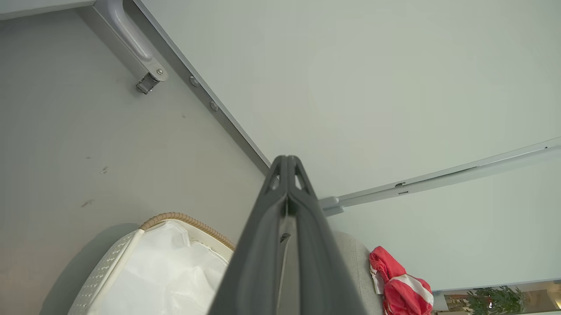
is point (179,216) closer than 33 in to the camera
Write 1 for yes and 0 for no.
1
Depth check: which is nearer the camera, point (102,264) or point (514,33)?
point (102,264)
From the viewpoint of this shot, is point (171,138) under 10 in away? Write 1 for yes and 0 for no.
0
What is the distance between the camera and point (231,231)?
roughly 25.9 in
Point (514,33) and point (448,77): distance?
roughly 6.0 in
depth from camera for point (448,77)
roughly 21.1 in
